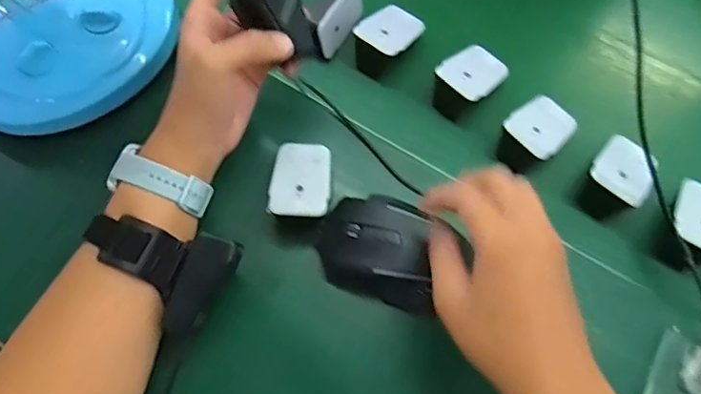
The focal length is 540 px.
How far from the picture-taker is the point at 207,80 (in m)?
0.366

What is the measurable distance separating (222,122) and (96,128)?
18.5cm

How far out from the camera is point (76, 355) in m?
0.358

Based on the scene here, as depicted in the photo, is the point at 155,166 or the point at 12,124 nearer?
the point at 155,166

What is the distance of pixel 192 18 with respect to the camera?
40.0cm

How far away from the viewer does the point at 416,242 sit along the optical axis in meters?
0.394

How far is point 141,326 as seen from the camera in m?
0.376

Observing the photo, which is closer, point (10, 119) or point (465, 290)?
point (465, 290)

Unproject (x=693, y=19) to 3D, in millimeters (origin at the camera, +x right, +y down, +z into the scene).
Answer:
(462, -239, 713)

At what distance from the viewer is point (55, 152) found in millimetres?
507

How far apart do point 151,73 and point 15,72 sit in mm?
101

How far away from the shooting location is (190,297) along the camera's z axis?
374 mm

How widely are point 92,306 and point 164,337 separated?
57mm

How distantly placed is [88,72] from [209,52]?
145 mm

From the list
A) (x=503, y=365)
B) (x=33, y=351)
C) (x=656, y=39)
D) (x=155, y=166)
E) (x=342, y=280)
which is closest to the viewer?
(x=503, y=365)

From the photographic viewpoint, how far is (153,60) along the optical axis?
1.520 feet

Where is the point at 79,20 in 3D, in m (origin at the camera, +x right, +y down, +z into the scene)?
(-0.221, -0.145, 0.437)

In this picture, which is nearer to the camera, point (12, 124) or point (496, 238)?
point (496, 238)

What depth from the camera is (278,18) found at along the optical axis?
1.240 ft

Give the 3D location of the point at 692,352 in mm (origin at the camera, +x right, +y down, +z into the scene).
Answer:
(256, 116, 408)

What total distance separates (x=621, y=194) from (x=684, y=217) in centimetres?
5.0

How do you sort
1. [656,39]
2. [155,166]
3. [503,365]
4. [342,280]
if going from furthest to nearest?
[656,39] → [342,280] → [155,166] → [503,365]

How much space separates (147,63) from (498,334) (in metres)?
0.355
